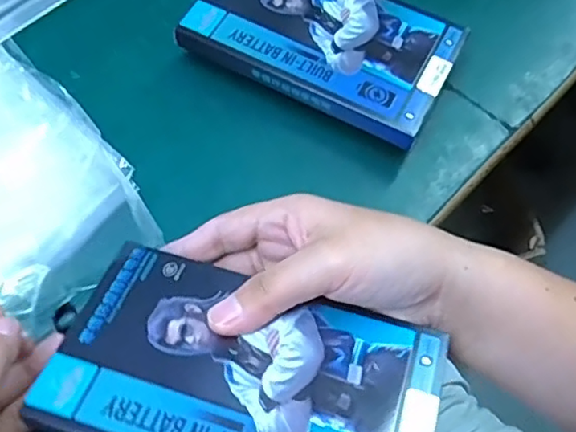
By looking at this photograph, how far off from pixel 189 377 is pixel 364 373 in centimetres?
7.6

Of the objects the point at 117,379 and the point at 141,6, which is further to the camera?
the point at 141,6

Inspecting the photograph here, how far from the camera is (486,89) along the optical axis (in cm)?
41.4

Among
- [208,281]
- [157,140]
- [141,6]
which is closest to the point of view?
[208,281]

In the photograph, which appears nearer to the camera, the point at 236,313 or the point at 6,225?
the point at 236,313

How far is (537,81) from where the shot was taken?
16.57 inches

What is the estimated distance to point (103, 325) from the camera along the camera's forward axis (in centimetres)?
27.3

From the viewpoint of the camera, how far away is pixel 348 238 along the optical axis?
266 millimetres

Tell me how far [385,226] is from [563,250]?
104.2cm

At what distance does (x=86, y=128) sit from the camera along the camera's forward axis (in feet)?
1.244

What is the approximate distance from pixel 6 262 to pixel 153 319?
0.115 metres

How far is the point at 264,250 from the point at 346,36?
16.3 cm

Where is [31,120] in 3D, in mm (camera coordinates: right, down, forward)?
(-160, -60, 381)

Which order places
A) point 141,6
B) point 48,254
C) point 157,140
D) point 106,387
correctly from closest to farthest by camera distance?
point 106,387 → point 48,254 → point 157,140 → point 141,6

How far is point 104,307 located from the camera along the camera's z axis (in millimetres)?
279

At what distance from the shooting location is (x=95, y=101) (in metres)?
0.392

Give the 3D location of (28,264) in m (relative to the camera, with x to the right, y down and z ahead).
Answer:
(-0.141, 0.027, 0.329)

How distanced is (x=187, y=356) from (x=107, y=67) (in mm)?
230

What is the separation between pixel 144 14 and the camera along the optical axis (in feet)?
1.430

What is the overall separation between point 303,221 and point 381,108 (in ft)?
0.372

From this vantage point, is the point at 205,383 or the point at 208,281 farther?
the point at 208,281

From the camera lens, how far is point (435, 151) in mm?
389

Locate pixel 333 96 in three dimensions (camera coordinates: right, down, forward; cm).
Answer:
(2.8, -7.2, 36.8)
